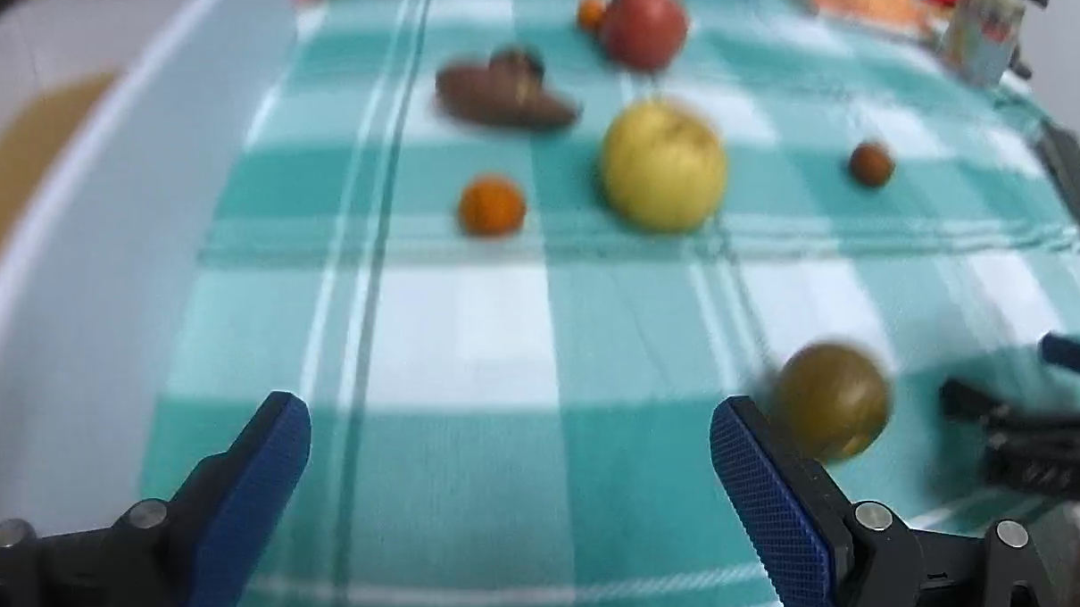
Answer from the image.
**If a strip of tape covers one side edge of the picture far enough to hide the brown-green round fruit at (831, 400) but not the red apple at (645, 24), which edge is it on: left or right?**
right

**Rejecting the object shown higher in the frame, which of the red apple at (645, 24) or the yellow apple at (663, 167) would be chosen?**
the yellow apple

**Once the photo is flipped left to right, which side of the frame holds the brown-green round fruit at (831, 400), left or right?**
left

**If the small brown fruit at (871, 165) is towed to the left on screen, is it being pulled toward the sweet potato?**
yes

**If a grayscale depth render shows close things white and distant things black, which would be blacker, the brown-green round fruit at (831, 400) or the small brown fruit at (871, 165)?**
the small brown fruit

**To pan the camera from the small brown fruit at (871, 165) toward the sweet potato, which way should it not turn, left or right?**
right

